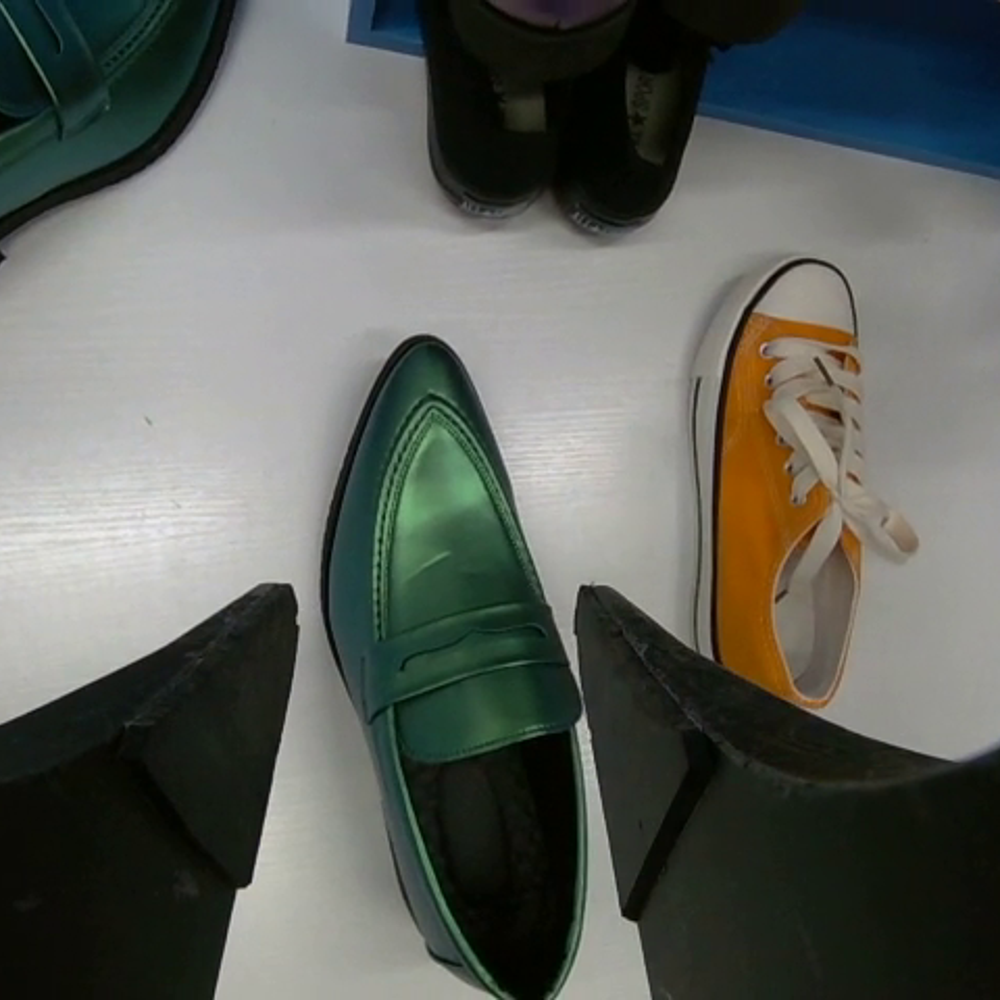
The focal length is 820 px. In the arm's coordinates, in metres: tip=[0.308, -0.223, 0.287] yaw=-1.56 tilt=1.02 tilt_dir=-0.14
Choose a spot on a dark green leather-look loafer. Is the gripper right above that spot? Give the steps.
Dark green leather-look loafer: at (440, 619)
Spot straight below the gripper: (333, 604)
Gap right in the picture ≈ 0.044 m
Gap up in the picture ≈ -0.007 m
Picture right, in the arm's axes = (cos(yaw), sin(yaw)) = (cos(-1.56), sin(-1.56)) = (0.011, -1.000)
Picture up, in the arm's axes = (-sin(yaw), cos(yaw)) = (1.000, 0.011)
Move = gap right · picture right + gap up · picture up = 0.044 · (0.011, -1.000) + (-0.007) · (1.000, 0.011) = (-0.007, -0.044) m
Target = tip + move = (0.308, -0.223) + (-0.007, -0.044) = (0.301, -0.267) m
Length of the move = √((-0.007)² + (-0.044)²) = 0.045 m
Lined up (within 0.02 m)? 0.045 ≥ 0.02, so no
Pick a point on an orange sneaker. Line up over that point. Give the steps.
Orange sneaker: at (786, 509)
Spot straight below the gripper: (333, 604)
Gap right in the picture ≈ 0.223 m
Gap up in the picture ≈ 0.046 m
Picture right, in the arm's axes = (cos(yaw), sin(yaw)) = (cos(-1.56), sin(-1.56)) = (0.011, -1.000)
Picture up, in the arm's axes = (-sin(yaw), cos(yaw)) = (1.000, 0.011)
Move = gap right · picture right + gap up · picture up = 0.223 · (0.011, -1.000) + 0.046 · (1.000, 0.011) = (0.048, -0.222) m
Target = tip + move = (0.308, -0.223) + (0.048, -0.222) = (0.356, -0.445) m
Length of the move = √(0.048² + (-0.222)²) = 0.227 m
Lined up before the move (within 0.02 m)? 0.227 ≥ 0.02, so no
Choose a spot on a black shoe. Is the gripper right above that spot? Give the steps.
Black shoe: at (494, 53)
Spot straight below the gripper: (333, 604)
Gap right in the picture ≈ 0.049 m
Gap up in the picture ≈ 0.208 m
Picture right, in the arm's axes = (cos(yaw), sin(yaw)) = (cos(-1.56), sin(-1.56)) = (0.011, -1.000)
Picture up, in the arm's axes = (-sin(yaw), cos(yaw)) = (1.000, 0.011)
Move = gap right · picture right + gap up · picture up = 0.049 · (0.011, -1.000) + 0.208 · (1.000, 0.011) = (0.209, -0.047) m
Target = tip + move = (0.308, -0.223) + (0.209, -0.047) = (0.517, -0.270) m
Length of the move = √(0.209² + (-0.047)²) = 0.214 m
Lined up (within 0.02 m)? 0.214 ≥ 0.02, so no
